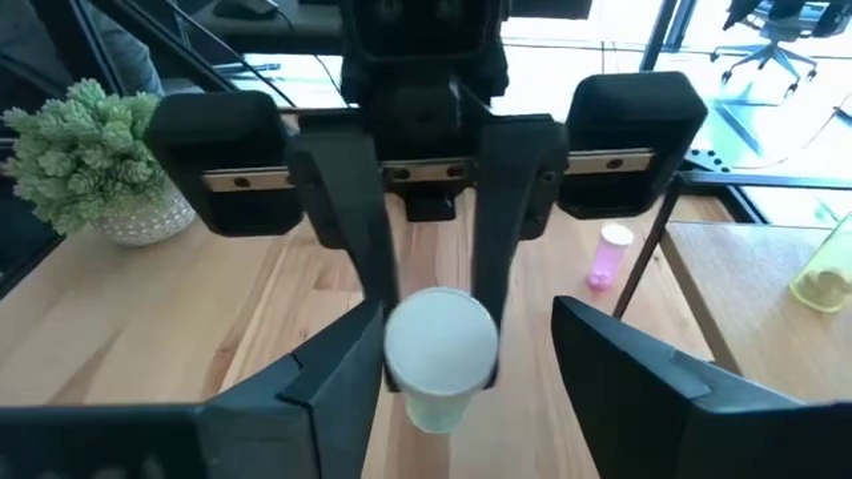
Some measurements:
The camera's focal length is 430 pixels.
How many centimeters is the pink bottle from the camera along each axis? The axes are x right, y down, z forward; give signed x, y, z.
Answer: (15.5, 1.4, 37.7)
